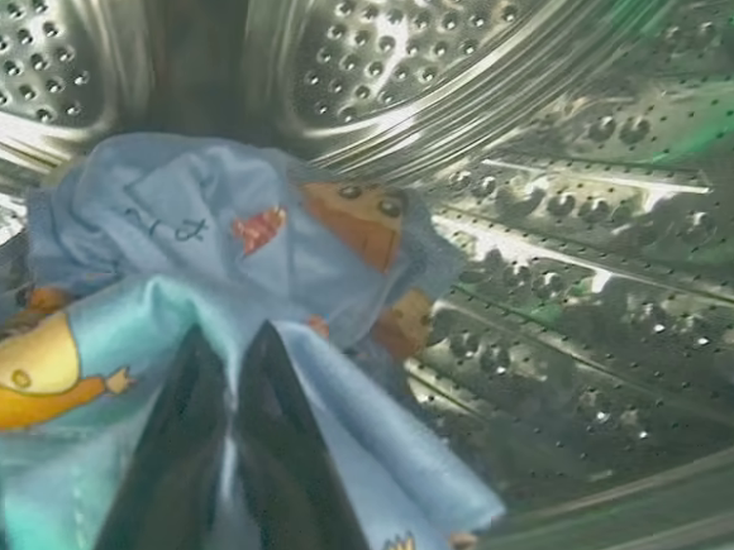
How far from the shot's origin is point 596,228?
0.315 m

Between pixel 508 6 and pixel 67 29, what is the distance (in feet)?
0.772

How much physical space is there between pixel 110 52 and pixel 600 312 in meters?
0.273

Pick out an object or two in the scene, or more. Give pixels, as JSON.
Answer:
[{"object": "clothes", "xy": [198, 281]}]

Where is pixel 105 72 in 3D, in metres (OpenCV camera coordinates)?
(-0.143, -0.111, 0.319)

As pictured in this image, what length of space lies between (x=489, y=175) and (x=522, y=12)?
8.8 centimetres

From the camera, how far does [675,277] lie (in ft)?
0.939

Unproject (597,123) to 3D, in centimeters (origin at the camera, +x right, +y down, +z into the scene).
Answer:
(11.5, -7.7, 33.7)

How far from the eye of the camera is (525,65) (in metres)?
0.358

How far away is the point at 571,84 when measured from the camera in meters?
0.351

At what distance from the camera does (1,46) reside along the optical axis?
298 mm

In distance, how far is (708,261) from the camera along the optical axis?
28.2 centimetres

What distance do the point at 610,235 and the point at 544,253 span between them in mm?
30

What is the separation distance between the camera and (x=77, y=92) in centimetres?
32.5

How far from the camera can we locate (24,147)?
333 millimetres
